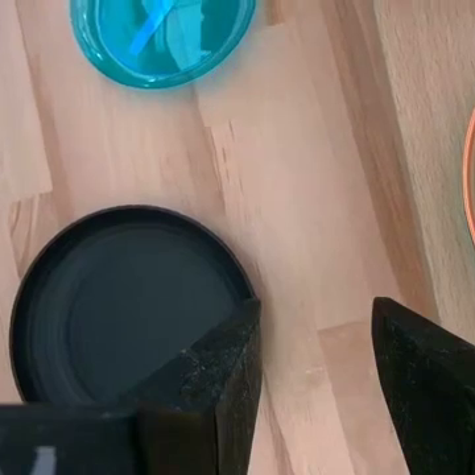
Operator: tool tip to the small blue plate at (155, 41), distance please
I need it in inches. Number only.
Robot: 12.7
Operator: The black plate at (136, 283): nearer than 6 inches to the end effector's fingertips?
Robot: Nope.
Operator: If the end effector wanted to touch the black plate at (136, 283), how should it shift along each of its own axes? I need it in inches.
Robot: left by 4.9, down by 3.7 and forward by 8.2
